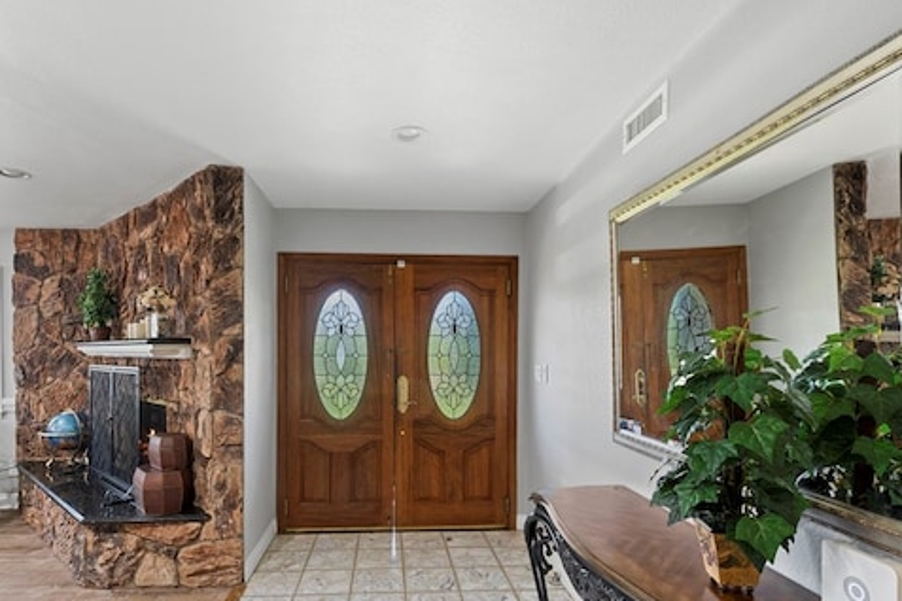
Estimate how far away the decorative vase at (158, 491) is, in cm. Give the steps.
Endpoints: (132, 491), (185, 491)
True size ≈ 30.2 cm
Apparent size = 185 − 132 = 53 px
Focal length ≈ 550 px
Distance from the camera = focal length × true size ÷ apparent size = 550 × 30.2 ÷ 53 = 313.4 cm
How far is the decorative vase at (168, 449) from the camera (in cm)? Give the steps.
Endpoints: (146, 453), (190, 453)
True size ≈ 25.3 cm
Apparent size = 190 − 146 = 44 px
Distance from the camera = focal length × true size ÷ apparent size = 550 × 25.3 ÷ 44 = 316.2 cm
